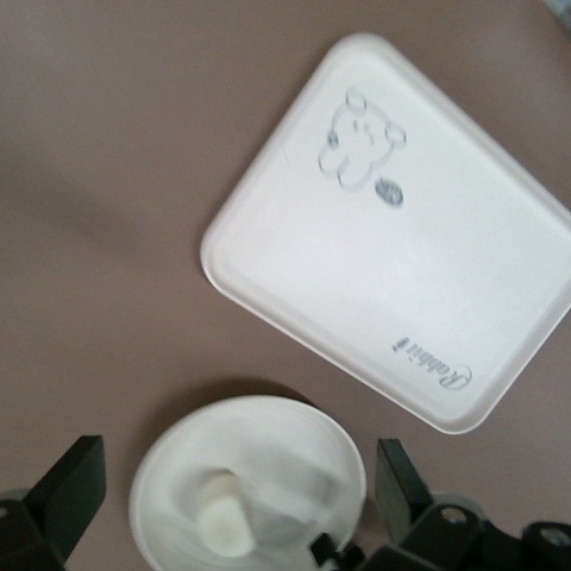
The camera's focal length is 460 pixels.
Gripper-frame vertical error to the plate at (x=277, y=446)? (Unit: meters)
It's 0.09 m down in the gripper's frame.

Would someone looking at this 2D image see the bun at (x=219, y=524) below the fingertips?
Yes.

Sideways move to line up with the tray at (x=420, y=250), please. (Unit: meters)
It's 0.14 m right.

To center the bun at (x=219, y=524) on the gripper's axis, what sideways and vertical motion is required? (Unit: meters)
Move 0.03 m left and 0.15 m down.

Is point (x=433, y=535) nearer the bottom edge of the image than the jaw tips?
Yes.

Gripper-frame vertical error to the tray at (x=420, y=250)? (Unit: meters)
Go 0.08 m up.

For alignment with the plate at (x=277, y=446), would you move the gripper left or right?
Pretty sure it's right.

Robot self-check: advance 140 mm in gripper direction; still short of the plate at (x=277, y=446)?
Yes.

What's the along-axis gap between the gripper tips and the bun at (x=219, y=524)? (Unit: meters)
It's 0.20 m.

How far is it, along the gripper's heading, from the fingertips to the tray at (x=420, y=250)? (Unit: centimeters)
Approximately 23 cm.

